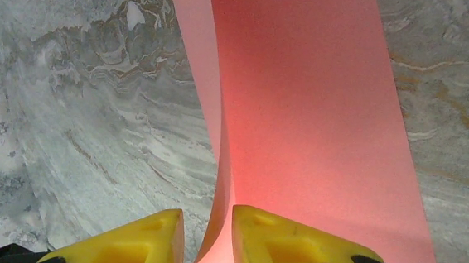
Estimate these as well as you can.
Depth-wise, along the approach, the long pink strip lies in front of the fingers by 41 millimetres.
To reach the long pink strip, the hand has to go right.
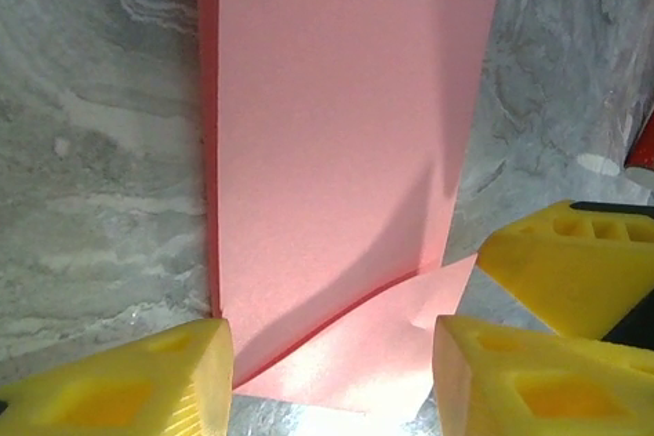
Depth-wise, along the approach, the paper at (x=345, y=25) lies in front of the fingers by 46 millimetres.
